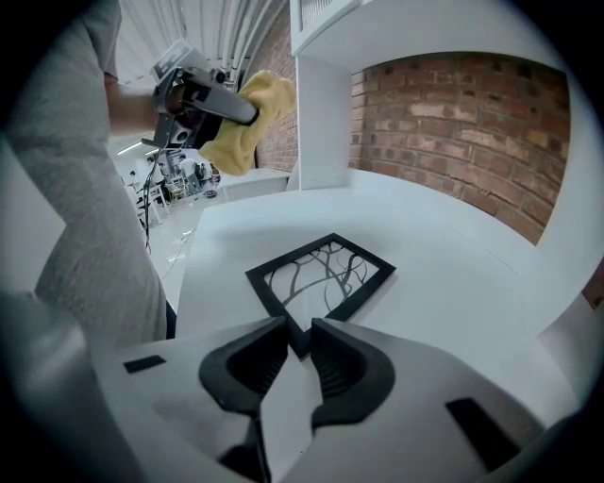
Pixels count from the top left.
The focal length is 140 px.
Give me the range from the camera to pixel column 317, row 190. Use centimeters. Reply in plain English.
53.5 cm or so.
From this vantage point, how far off is pixel column 337, row 195? Use centimeters. Reply in plain English.
Looks like 46.2 cm.
Could you check which is nearer to the camera, pixel column 401, row 222 or pixel column 301, row 364? Reply in plain English.
Pixel column 301, row 364, I think.
Tell me how far into the scene pixel column 304, row 280 sits, measured from the camera. Use centimeters. Reply in plain English.
About 16.4 cm.
